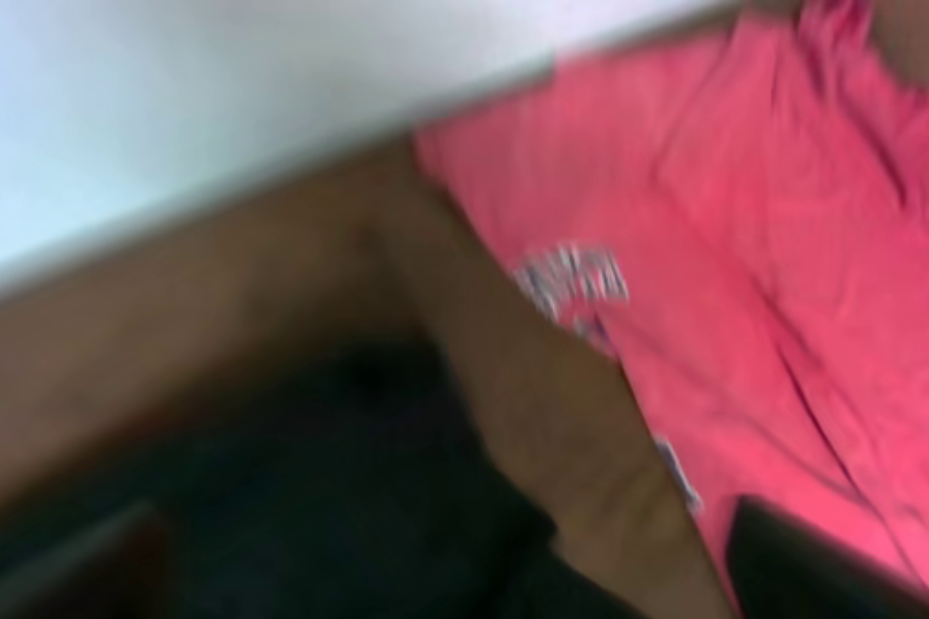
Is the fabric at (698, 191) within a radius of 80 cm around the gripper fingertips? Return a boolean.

True

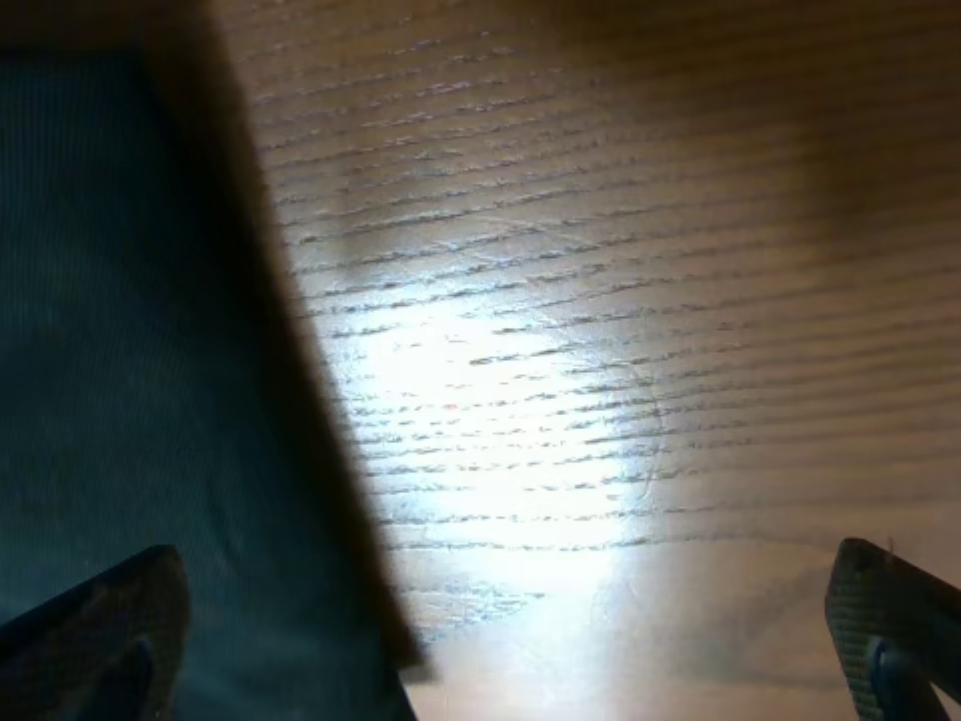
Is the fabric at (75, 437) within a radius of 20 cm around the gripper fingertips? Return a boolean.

True

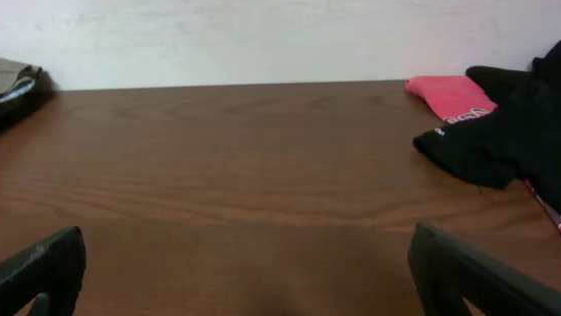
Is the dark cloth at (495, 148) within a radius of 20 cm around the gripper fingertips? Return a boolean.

False

